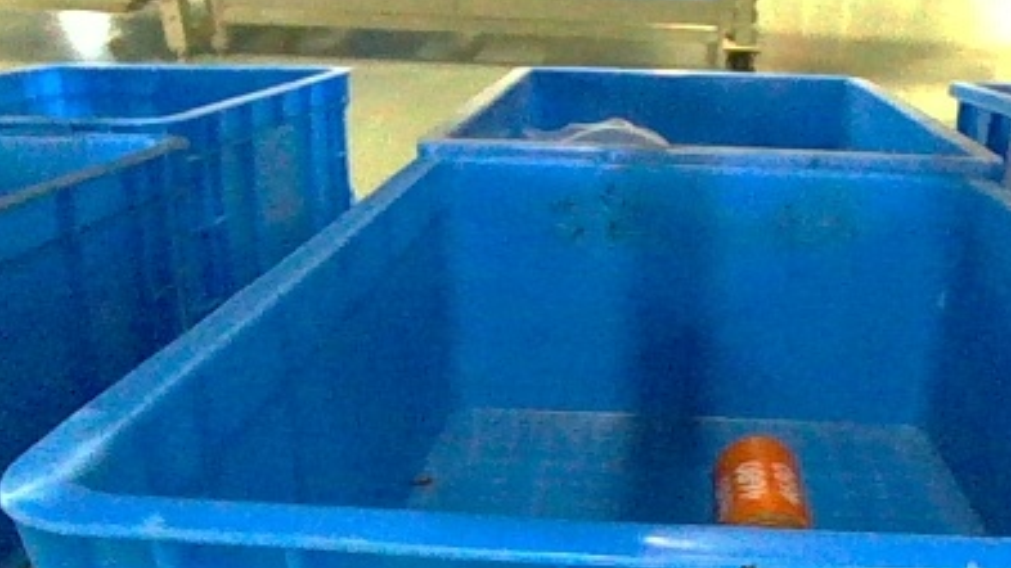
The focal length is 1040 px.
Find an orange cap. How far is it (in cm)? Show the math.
Position in the image: (755, 476)
Opposite edges: (716, 481), (801, 481)
Size in pixels = 801 - 716 = 85 px
Real size: about 3.5 cm
Distance = focal length * real size / size in pixels = 1040 * 3.5 / 85 = 42.8 cm
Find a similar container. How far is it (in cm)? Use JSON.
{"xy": [384, 566], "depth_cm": 20.1}
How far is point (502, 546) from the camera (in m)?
0.194
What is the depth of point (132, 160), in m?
0.561
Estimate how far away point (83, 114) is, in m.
1.029
